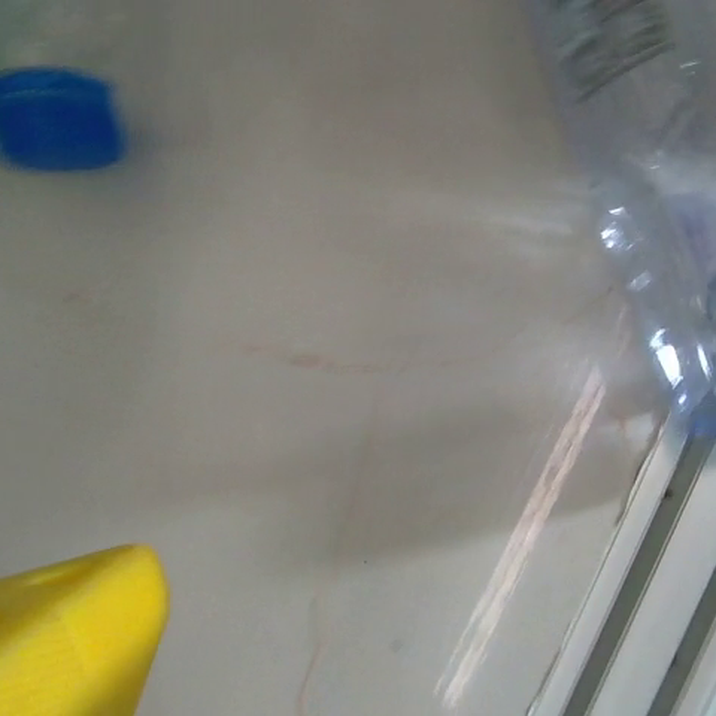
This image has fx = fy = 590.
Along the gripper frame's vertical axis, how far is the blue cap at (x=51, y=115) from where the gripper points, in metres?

up by 0.064

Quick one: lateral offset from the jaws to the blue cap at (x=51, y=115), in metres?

left by 0.100

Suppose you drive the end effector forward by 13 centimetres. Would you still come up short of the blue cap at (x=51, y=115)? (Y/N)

N

